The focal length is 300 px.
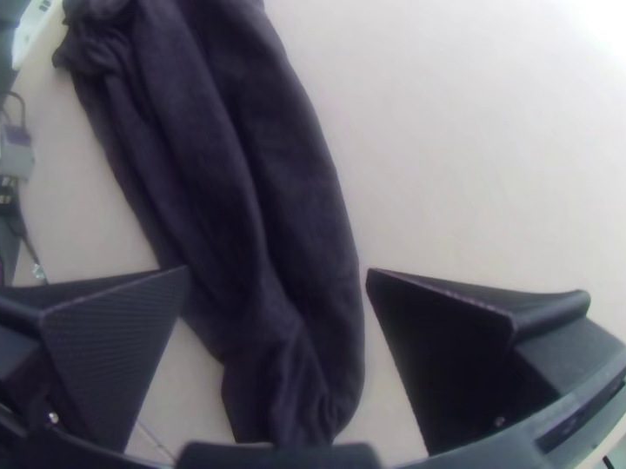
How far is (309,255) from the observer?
0.630 feet

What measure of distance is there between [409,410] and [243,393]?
133 millimetres

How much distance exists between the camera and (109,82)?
0.209 m

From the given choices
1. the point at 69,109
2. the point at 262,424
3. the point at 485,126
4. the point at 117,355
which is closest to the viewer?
the point at 117,355

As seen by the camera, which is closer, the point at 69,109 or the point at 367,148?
the point at 367,148

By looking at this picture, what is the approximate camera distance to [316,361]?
0.203 m

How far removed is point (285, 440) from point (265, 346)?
8.6cm

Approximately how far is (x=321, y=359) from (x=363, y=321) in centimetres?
4.1

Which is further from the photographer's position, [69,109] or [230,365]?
[69,109]

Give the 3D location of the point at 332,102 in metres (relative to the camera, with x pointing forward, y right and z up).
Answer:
(0.200, 0.016, 0.094)

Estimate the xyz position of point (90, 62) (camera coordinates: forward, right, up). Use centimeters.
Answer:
(20.9, -23.1, 17.5)

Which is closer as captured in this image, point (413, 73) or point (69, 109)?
point (413, 73)

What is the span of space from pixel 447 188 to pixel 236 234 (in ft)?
0.479

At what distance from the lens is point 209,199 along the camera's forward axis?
0.195 meters

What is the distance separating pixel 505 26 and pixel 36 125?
616mm

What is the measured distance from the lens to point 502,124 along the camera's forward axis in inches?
6.85

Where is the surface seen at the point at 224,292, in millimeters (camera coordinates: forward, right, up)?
(208, -63, -43)

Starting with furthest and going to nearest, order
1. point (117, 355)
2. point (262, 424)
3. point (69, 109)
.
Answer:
1. point (69, 109)
2. point (262, 424)
3. point (117, 355)

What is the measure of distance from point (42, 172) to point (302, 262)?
401mm

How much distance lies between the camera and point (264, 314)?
19.4 cm

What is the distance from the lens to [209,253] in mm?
207

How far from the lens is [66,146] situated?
0.888 feet

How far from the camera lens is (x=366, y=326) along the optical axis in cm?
20.6
